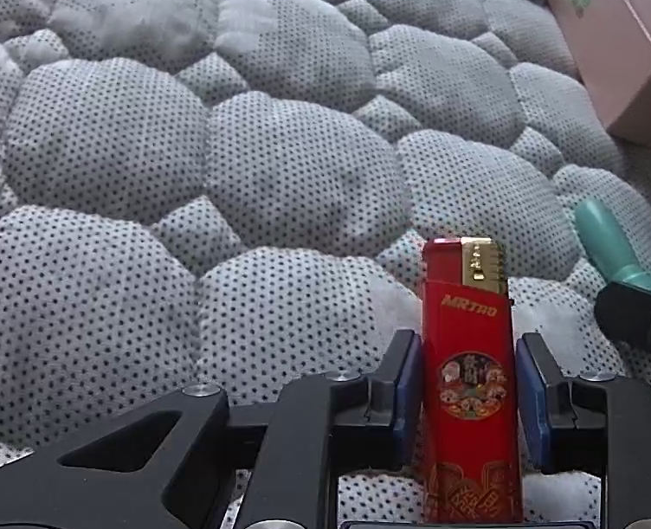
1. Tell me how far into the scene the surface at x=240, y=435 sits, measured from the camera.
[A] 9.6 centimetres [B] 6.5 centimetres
[A] 9.6 centimetres
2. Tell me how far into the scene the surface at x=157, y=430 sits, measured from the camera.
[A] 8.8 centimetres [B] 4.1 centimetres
[A] 8.8 centimetres
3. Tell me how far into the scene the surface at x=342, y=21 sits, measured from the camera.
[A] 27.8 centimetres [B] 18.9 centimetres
[A] 27.8 centimetres
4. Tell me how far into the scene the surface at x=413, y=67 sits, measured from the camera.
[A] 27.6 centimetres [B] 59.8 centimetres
[A] 27.6 centimetres
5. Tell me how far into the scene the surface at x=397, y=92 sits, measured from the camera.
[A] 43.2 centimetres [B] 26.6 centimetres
[B] 26.6 centimetres
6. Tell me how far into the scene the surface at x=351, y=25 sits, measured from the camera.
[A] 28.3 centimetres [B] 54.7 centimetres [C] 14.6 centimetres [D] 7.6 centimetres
[A] 28.3 centimetres
